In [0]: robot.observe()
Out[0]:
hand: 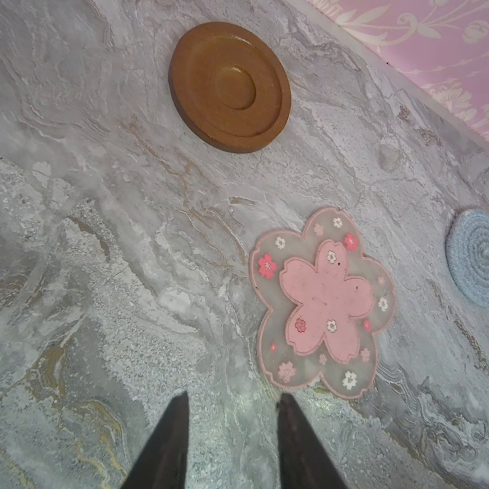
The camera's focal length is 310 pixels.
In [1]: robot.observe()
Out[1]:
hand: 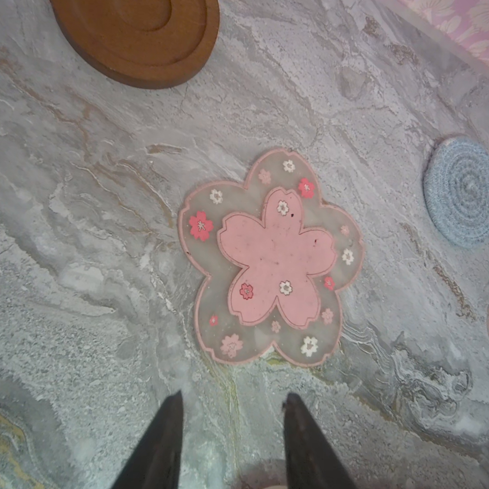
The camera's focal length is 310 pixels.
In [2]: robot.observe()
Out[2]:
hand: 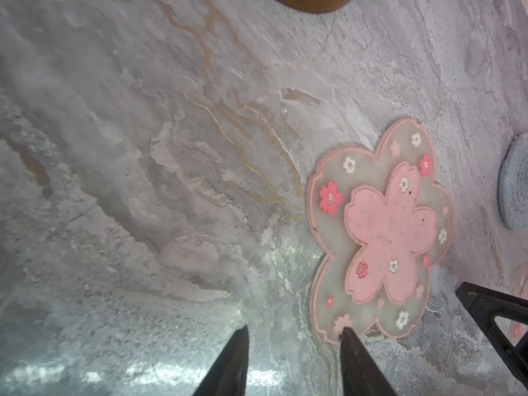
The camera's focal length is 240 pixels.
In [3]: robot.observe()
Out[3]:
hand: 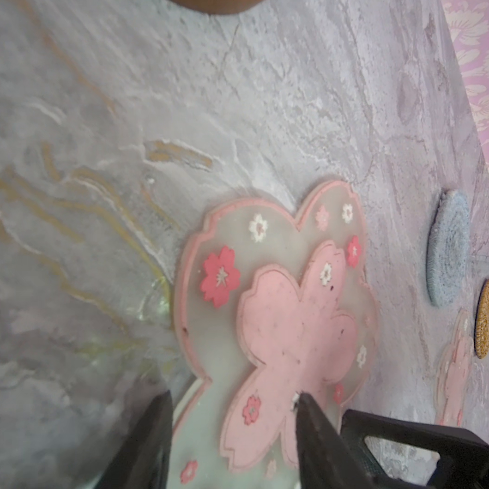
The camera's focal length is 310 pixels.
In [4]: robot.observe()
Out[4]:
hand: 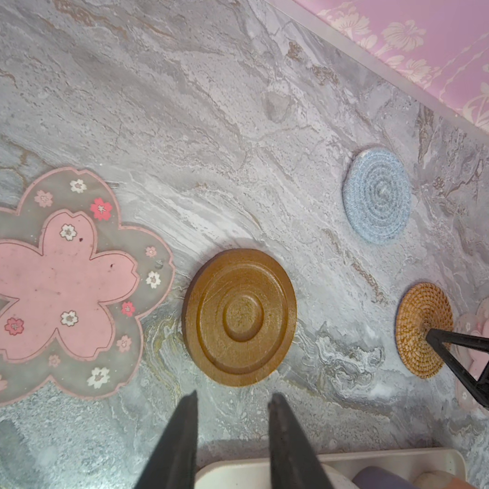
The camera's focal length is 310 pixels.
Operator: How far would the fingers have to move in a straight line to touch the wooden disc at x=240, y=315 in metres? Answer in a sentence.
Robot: The wooden disc at x=240, y=315 lies roughly 0.181 metres from the fingertips.
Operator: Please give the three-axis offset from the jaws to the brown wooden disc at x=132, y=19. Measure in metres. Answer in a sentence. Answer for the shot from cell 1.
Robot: In gripper coordinates, the offset from the fingertips to the brown wooden disc at x=132, y=19 is 0.065 metres to the left, 0.114 metres up and 0.186 metres forward.
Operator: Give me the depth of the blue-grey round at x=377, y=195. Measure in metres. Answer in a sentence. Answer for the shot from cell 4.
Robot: In camera coordinates, the blue-grey round at x=377, y=195 has a depth of 0.357 metres.
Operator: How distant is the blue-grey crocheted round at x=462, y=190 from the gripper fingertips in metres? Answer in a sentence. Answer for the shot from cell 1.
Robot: The straight-line distance between the gripper tips and the blue-grey crocheted round at x=462, y=190 is 0.323 metres.
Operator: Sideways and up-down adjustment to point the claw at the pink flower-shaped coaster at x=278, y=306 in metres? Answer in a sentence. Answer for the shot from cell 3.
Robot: You point straight at the pink flower-shaped coaster at x=278, y=306 after moving 0.020 metres to the right and 0.003 metres up.
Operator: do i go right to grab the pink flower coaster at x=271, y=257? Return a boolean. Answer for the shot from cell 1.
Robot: true
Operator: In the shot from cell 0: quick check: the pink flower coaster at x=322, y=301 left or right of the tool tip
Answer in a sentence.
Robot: To center on the pink flower coaster at x=322, y=301, the arm must translate right.
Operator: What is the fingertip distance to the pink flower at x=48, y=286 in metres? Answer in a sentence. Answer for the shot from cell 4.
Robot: Measured at the fingertips, my distance to the pink flower at x=48, y=286 is 0.176 metres.
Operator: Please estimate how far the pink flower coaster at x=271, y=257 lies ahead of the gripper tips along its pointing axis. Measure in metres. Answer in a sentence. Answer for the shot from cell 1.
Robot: The remaining forward travel before the fingers are even with the pink flower coaster at x=271, y=257 is 0.139 metres.
